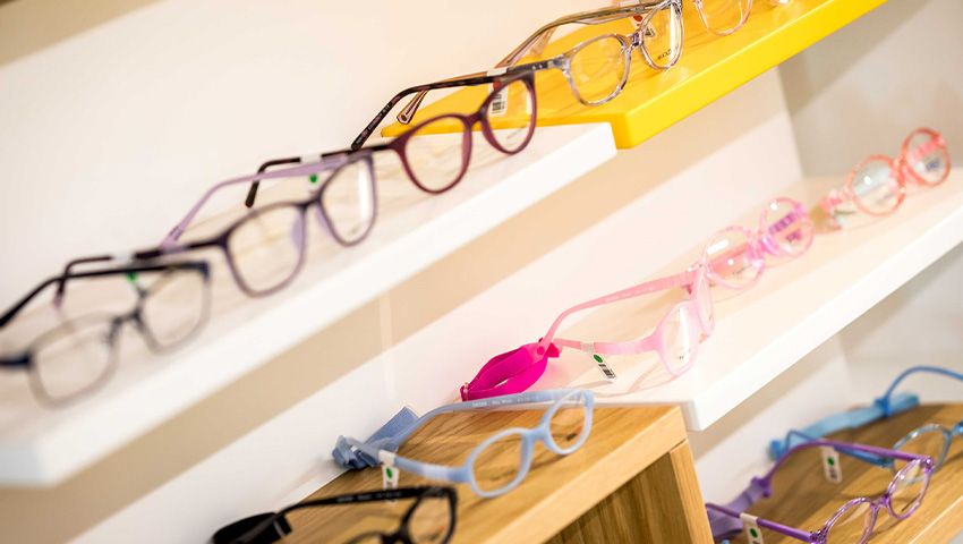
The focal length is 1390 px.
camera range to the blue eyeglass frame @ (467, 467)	72.4 cm.
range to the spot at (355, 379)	90.0 cm.
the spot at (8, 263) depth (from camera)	75.9 cm.
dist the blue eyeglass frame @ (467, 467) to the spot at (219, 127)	26.7 cm.
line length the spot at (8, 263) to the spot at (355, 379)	23.7 cm.
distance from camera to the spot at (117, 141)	79.9 cm.
